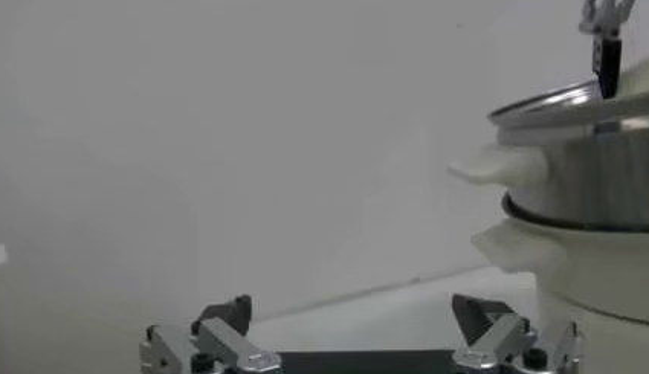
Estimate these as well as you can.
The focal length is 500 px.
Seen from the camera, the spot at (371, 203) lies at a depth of 69.4 cm.
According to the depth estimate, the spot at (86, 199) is 70.9 cm from the camera.
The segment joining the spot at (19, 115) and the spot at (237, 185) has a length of 31.8 cm.
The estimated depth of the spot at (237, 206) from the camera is 70.2 cm.
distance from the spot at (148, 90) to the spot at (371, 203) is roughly 34.0 cm
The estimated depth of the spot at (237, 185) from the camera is 69.7 cm.
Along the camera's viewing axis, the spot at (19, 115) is 69.2 cm out.
